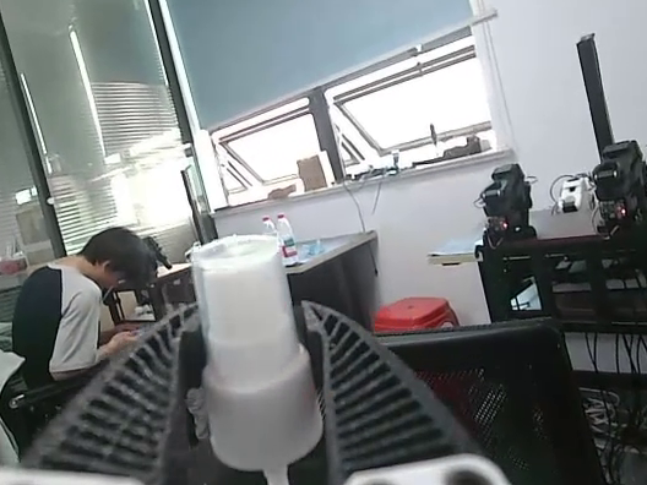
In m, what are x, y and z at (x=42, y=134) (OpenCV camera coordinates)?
(-1.363, -0.525, 2.607)

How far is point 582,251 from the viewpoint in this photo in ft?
3.73

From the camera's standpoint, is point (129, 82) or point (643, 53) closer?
point (643, 53)

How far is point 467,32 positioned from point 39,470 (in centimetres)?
219.6

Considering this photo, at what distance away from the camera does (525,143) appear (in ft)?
6.59

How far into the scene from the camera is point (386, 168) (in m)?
2.41

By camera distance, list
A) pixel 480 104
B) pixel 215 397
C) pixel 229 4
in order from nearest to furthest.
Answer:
pixel 215 397 → pixel 480 104 → pixel 229 4

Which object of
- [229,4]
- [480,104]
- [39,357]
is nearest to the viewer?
[39,357]

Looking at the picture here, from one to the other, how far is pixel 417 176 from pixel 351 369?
2283mm

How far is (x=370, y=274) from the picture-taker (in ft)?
8.24

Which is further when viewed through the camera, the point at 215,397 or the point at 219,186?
the point at 219,186

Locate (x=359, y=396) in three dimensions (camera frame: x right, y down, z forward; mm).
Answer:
(6, 26, 97)

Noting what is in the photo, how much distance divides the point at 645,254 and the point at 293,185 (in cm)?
188.4

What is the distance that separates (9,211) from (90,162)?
0.46 meters

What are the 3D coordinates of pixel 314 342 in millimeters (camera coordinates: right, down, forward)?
(-2, 21, 116)

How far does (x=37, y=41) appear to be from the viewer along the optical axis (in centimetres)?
262.9

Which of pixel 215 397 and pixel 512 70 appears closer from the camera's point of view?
pixel 215 397

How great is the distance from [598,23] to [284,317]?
1.98 meters

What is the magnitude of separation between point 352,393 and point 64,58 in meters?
3.07

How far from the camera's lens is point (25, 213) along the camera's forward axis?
99.48 inches

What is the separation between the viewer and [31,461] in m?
0.08

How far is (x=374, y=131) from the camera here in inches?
95.19

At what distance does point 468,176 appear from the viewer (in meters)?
2.19
